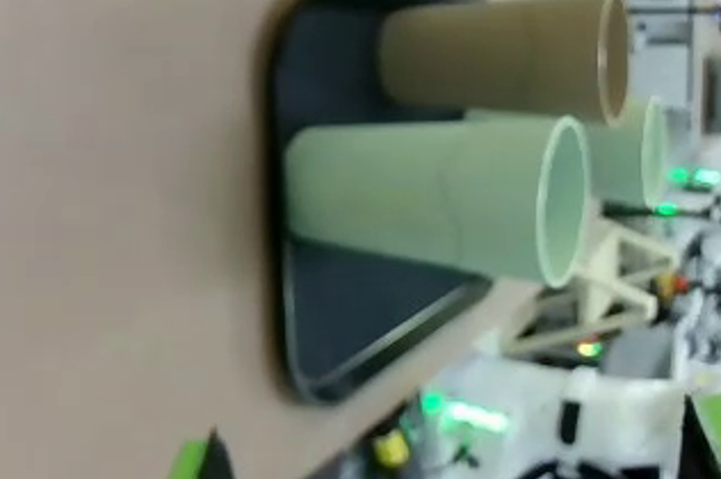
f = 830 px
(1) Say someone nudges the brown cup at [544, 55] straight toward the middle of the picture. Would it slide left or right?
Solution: left
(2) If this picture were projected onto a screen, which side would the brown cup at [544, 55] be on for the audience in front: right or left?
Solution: right
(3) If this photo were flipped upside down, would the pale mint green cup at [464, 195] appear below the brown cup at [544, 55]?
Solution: no
